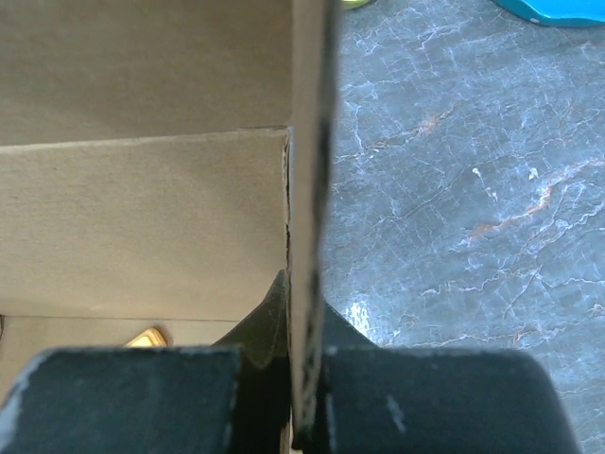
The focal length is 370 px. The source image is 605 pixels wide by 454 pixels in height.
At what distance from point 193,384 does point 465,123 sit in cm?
33.6

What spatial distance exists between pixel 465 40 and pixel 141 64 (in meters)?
0.329

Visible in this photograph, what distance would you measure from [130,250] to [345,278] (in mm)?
169

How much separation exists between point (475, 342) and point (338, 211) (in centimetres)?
14.9

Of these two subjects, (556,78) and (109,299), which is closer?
(109,299)

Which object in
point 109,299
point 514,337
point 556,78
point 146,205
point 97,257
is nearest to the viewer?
point 146,205

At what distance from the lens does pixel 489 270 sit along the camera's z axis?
0.970 ft

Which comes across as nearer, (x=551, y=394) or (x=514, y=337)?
(x=551, y=394)

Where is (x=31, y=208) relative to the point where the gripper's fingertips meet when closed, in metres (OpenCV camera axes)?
(-0.108, -0.029, 0.000)

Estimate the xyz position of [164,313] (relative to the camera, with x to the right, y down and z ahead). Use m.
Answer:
(-0.106, 0.067, 0.288)

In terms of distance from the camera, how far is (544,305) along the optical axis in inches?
11.43

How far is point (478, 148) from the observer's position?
311 millimetres

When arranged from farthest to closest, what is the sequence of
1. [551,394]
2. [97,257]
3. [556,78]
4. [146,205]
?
1. [556,78]
2. [97,257]
3. [146,205]
4. [551,394]

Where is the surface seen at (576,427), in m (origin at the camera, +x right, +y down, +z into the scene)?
(0.207, 0.150, 0.276)

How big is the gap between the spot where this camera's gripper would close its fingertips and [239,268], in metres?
0.059

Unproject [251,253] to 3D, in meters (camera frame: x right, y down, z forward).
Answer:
(-0.024, 0.012, 0.181)

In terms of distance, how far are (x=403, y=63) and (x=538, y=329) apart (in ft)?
0.811

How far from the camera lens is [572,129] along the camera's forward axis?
0.311 metres

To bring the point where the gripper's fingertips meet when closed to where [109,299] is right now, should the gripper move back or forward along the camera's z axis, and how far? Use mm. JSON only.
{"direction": "forward", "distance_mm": 108}

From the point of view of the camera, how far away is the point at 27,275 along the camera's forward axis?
219mm

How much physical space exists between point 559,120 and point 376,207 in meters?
0.175

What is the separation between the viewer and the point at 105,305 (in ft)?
0.891

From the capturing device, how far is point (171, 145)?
4.37 inches

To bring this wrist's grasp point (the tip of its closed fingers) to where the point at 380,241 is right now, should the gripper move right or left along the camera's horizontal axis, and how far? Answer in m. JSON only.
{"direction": "right", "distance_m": 0.067}

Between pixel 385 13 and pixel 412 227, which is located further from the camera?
pixel 385 13

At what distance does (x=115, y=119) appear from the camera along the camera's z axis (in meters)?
0.102

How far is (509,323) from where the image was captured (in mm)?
289
